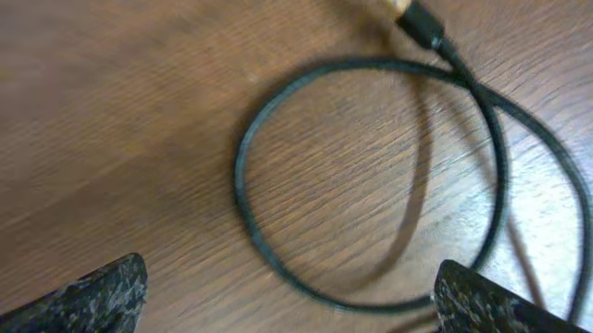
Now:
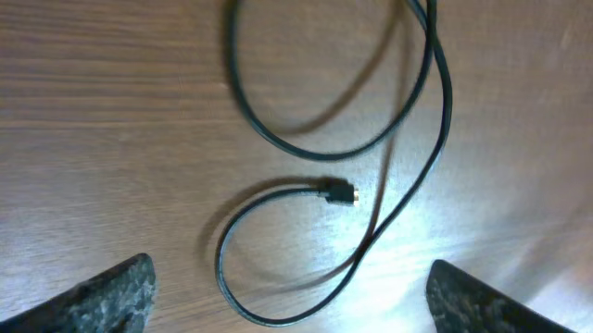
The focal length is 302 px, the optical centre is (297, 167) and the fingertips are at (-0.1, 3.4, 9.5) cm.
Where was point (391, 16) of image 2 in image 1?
[413, 95]
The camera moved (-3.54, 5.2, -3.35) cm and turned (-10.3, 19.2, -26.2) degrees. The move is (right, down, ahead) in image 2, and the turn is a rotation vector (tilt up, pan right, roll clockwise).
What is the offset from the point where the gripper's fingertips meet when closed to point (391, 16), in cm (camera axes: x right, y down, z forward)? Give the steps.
Match in image 1: (413, 95)
Lens distortion: small
With the camera's turn undone = (413, 95) rotated by (10.3, -19.2, 26.2) degrees = (343, 80)
Parallax in y = 80 - 16 = 64 px
Pixels from centre = 80 - 167 = -87 px
Depth = (focal length * move down - pixels from centre * move ahead) / parallax = (302 * 5.2 - (-87) * (-3.35)) / 64 = (1570.4 - 291.45) / 64 = 1278.95 / 64 = 20.0 cm
Right of the camera = (x - centre x) * depth / focal length = (391 - 297) * 20.0 / 302 = 6.2 cm
Down from the camera = (y - centre y) * depth / focal length = (16 - 167) * 20.0 / 302 = -10.0 cm
From the fingertips = (right, down, depth) - fingertips = (6.2, -10.0, 20.0) - (-0.1, 3.4, 9.5) = (6.3, -13.4, 10.5) cm
Would the fingertips close on that exact spot? no
